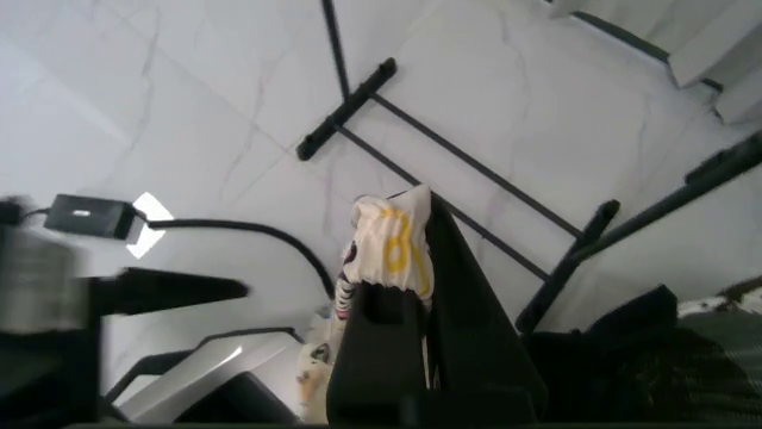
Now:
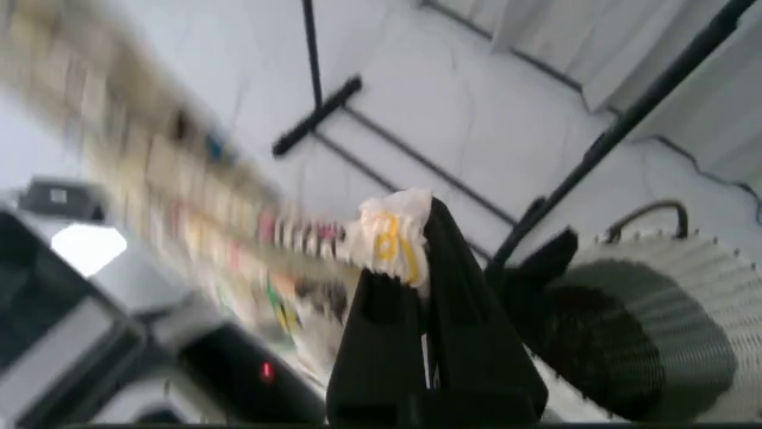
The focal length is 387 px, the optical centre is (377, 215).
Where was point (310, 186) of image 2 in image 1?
[339, 193]
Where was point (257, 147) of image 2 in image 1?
[280, 149]
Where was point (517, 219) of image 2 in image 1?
[580, 229]
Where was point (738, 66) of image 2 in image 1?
out of view
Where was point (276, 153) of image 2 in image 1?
[301, 156]
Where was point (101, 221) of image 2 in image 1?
[123, 239]
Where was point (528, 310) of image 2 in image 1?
[606, 411]
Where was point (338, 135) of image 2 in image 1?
[370, 131]
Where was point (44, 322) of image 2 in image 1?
out of view
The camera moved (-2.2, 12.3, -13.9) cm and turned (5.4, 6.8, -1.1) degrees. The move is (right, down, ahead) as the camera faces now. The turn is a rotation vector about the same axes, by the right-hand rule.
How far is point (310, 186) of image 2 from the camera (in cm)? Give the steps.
Match in image 1: (339, 193)
Lens distortion: small
With the camera's turn undone = (339, 193) rotated by (-5.4, -6.8, 1.1) degrees = (292, 228)
Disparity in y = 228 - 186 = 42 px
Pixels from centre = 228 - 215 = 13 px
Depth = (focal length * move down - pixels from centre * move ahead) / disparity = (387 * 12.3 - 13 * (-13.9)) / 42 = (4760.1 - (-180.7)) / 42 = 4940.8 / 42 = 117.6 cm
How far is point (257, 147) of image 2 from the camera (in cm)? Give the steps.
Match in image 1: (280, 149)
Lens distortion: small
With the camera's turn undone = (280, 149) rotated by (-5.4, -6.8, 1.1) degrees = (232, 182)
Disparity in y = 182 - 147 = 35 px
Pixels from centre = 182 - 215 = -33 px
Depth = (focal length * move down - pixels from centre * move ahead) / disparity = (387 * 12.3 - (-33) * (-13.9)) / 35 = (4760.1 - 458.7) / 35 = 4301.4 / 35 = 122.9 cm
